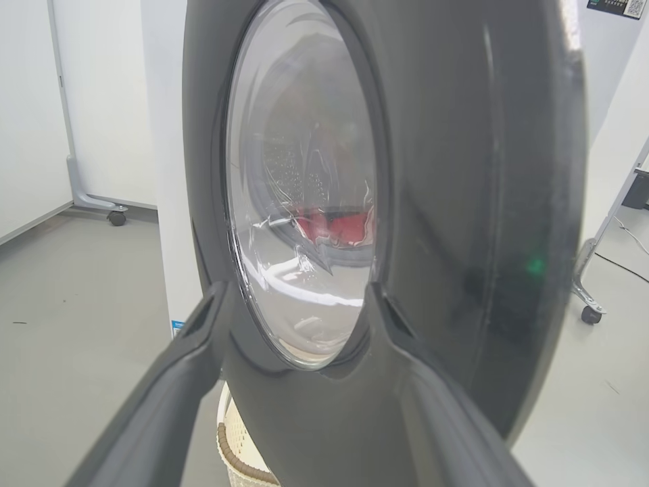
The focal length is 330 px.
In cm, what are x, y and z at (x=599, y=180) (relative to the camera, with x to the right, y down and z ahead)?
(78.9, -18.1, 96.1)

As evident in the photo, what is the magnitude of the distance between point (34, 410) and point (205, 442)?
287mm

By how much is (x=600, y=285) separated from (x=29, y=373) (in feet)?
5.569

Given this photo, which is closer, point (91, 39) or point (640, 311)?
point (91, 39)

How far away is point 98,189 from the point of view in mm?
978

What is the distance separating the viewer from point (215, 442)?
525 mm

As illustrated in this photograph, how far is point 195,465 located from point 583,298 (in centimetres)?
114.0

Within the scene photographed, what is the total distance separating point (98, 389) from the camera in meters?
0.556

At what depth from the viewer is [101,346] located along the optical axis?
632mm

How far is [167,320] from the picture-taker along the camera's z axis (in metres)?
0.718

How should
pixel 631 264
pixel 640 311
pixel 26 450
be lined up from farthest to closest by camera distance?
pixel 631 264
pixel 640 311
pixel 26 450

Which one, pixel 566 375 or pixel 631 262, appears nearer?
pixel 566 375

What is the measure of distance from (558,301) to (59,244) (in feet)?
3.743

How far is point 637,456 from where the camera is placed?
62.1 centimetres

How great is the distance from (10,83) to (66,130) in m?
0.203

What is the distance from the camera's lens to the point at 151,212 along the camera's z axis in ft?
3.432

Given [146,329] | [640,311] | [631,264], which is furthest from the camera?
[631,264]

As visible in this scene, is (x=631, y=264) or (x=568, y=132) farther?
(x=631, y=264)

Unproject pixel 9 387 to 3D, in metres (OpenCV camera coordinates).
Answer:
(-0.544, 0.251, 0.520)

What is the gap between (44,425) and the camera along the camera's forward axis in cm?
48.4

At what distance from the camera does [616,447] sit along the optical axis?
2.081 ft

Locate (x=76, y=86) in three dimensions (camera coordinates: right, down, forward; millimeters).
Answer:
(-678, -430, 835)

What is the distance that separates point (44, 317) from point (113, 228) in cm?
39.9
